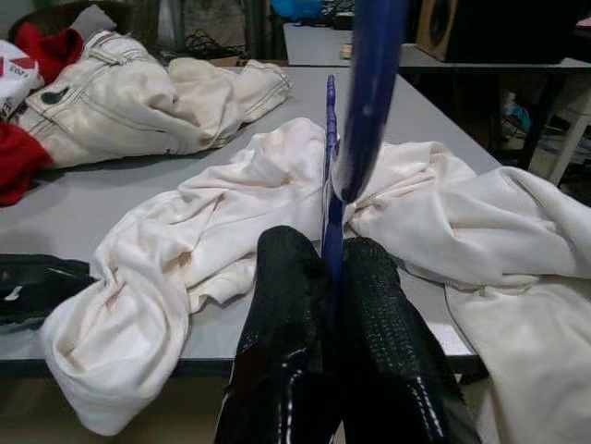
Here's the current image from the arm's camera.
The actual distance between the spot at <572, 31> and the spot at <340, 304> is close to 1074 mm.
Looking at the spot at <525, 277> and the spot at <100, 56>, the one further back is the spot at <100, 56>.
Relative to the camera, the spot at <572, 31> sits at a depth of 834 mm.
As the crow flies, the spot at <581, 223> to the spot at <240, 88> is 464 mm.
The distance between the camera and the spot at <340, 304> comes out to 76 mm.
